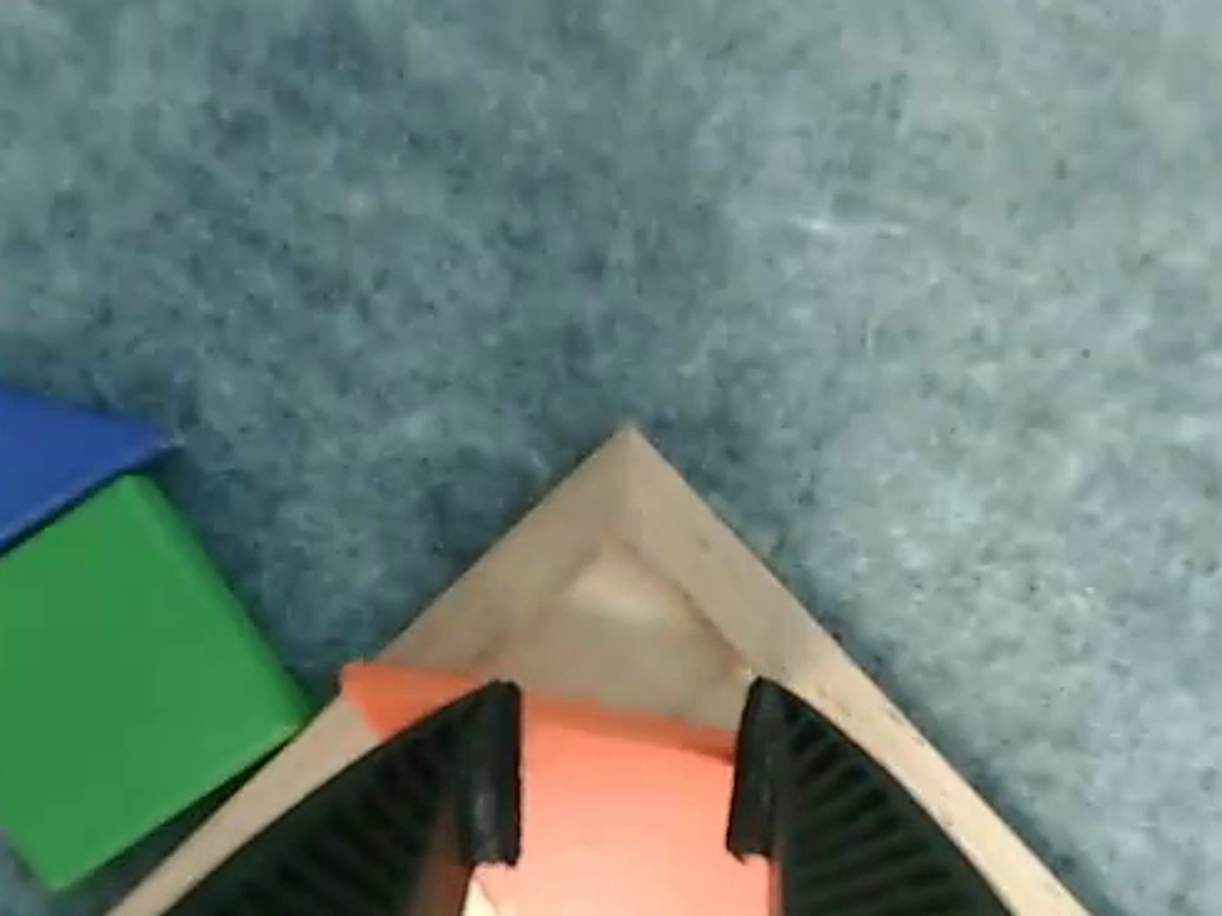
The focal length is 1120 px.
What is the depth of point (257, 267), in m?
0.134
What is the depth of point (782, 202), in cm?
13.6
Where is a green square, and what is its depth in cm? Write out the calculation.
Location: (95, 675)
Endpoints: (10, 553), (181, 807)
Size in the image = sqrt((181 - 10)**2 + (807 - 553)**2) = 306 px
Real size ~ 3.5 cm
Depth = focal length * real size / size in the image = 1120 * 3.5 / 306 = 12.8 cm
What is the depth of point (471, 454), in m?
0.137
